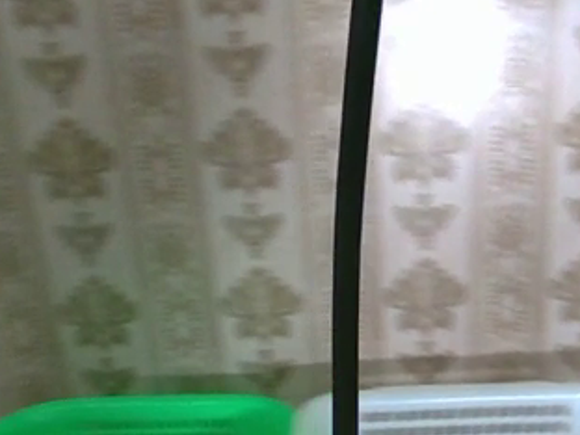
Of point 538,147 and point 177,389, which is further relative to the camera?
point 177,389

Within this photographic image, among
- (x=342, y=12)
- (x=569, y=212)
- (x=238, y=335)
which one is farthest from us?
(x=238, y=335)

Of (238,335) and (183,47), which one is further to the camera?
(238,335)

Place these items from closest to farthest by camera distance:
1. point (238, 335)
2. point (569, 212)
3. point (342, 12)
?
point (342, 12)
point (569, 212)
point (238, 335)

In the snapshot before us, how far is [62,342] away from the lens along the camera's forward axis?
645 millimetres

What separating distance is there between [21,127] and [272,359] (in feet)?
0.927

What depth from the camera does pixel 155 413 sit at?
23.42 inches

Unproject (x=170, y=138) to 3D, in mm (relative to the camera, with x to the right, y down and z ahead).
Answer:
(-94, -62, 585)

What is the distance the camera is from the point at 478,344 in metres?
0.626

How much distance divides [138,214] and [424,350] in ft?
0.889

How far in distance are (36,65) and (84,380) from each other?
10.81 inches

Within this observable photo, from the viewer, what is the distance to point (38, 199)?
0.606 m

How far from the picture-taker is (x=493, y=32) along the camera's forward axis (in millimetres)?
546

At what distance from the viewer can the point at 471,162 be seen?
0.577m

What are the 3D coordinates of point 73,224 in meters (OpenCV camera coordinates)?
(-0.178, 0.006, 0.611)

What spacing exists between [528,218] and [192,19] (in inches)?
12.20

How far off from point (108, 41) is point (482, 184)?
0.312 meters

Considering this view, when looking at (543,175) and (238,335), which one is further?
(238,335)

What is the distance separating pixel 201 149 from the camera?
586 millimetres

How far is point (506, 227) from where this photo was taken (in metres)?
0.592

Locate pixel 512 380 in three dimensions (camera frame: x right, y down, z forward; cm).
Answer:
(19.9, 14.6, 63.4)

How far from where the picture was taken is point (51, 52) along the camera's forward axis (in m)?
0.569

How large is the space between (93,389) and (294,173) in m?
0.271
